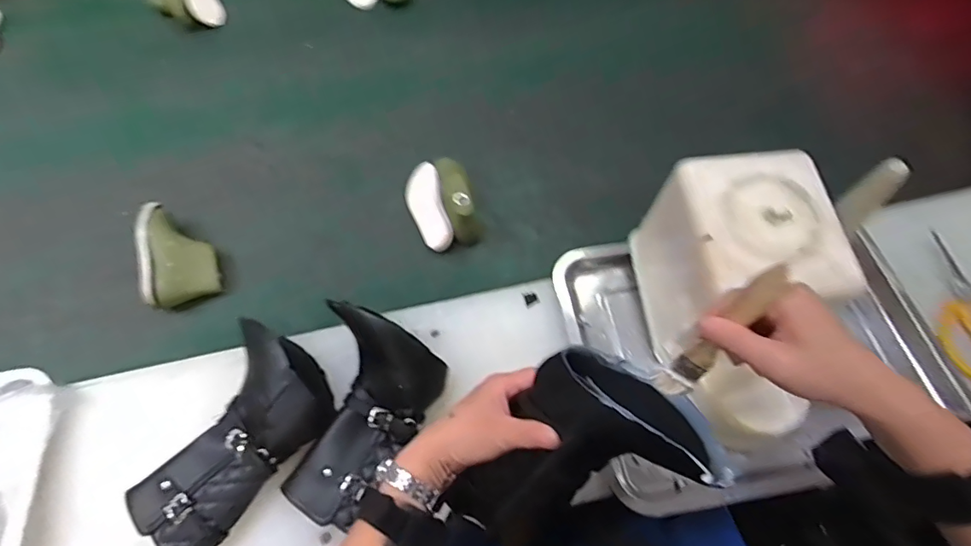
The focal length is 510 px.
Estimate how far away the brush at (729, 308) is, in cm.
35.9
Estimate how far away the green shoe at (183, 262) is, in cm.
66.2
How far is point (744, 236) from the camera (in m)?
0.44
